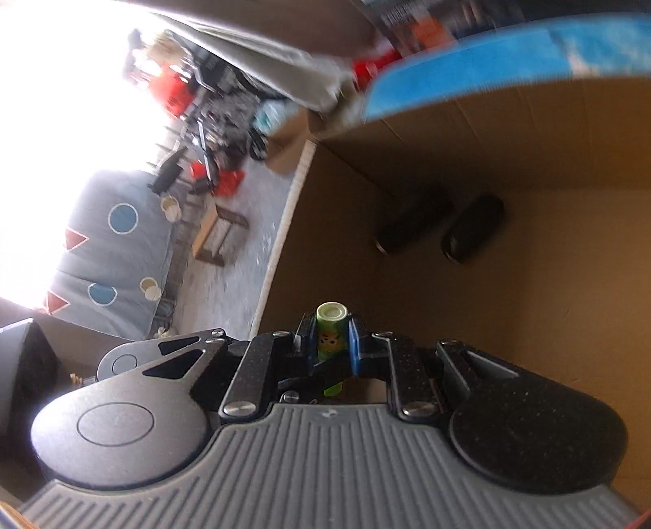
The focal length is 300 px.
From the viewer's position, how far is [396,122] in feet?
0.718

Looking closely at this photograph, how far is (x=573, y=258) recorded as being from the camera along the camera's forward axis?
191 mm

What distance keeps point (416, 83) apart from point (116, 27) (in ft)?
7.239

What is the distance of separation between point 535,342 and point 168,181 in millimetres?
1901

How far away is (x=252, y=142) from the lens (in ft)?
5.306

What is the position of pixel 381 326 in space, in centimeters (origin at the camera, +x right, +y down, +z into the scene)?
(5.4, 8.0, 30.6)

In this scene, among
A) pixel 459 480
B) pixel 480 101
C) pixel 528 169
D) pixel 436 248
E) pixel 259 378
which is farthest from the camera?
pixel 436 248

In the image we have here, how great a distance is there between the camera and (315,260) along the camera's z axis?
0.274 metres

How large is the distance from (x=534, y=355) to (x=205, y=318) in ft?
5.953

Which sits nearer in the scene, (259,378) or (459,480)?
(459,480)

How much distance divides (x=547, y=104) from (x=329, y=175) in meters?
0.198

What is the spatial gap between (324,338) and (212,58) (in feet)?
5.653

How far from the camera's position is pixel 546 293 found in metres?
0.202

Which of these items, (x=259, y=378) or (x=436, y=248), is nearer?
(x=259, y=378)

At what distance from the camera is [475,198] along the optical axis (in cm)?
26.4

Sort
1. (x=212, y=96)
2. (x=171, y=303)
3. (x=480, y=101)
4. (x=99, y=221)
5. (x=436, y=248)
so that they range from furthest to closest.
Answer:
(x=171, y=303) → (x=99, y=221) → (x=212, y=96) → (x=436, y=248) → (x=480, y=101)

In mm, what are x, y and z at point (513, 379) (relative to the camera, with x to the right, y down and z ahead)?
(46, 33, 62)

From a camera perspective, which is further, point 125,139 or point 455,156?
point 125,139

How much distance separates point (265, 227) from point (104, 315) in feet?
4.756

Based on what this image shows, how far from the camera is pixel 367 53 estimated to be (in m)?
1.097

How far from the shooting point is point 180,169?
1.672 m

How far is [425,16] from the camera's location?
2.305ft

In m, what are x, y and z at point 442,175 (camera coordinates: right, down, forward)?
(0.107, -0.069, 0.271)
